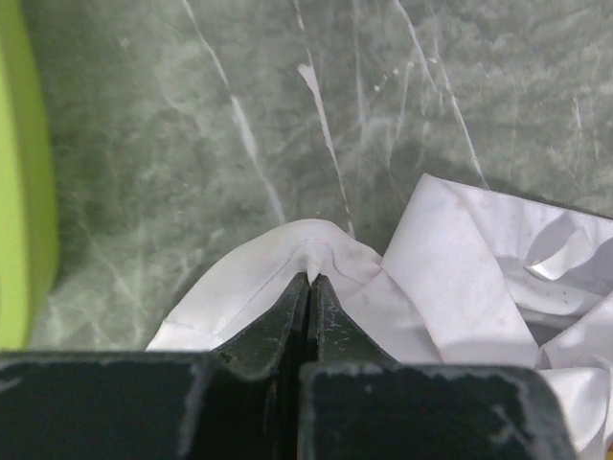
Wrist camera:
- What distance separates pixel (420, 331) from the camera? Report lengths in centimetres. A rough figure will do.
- Estimated at 17 cm.
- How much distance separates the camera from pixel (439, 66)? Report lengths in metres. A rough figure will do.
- 0.21 m, roughly.
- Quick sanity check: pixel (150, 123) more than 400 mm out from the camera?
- No.
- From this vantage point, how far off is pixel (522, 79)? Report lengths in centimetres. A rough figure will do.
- Its depth is about 22 cm.
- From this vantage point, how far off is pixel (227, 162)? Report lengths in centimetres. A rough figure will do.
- That's 21 cm.
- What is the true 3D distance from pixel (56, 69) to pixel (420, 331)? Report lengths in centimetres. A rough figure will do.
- Around 21 cm.
